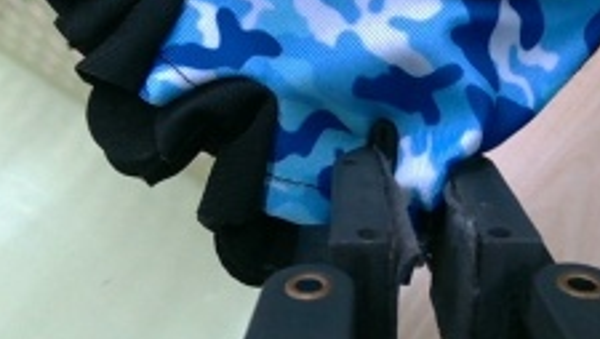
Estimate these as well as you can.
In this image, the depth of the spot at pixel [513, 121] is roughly 8.9 centimetres.
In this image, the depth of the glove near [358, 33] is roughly 8.6 centimetres.
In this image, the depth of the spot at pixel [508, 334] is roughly 7.2 centimetres.
